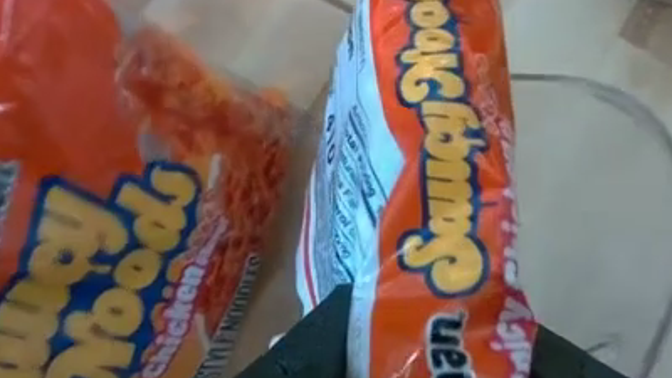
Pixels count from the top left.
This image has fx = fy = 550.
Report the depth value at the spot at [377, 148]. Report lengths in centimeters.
Looks like 8.7 cm.
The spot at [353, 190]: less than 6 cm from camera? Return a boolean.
false
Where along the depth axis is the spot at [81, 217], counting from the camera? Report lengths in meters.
0.137 m or so.
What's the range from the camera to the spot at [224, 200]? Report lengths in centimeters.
Around 16.8 cm.
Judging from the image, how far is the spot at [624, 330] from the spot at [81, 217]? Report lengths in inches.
Close to 7.8 in.
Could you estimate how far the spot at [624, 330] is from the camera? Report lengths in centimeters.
20.8 cm or so.
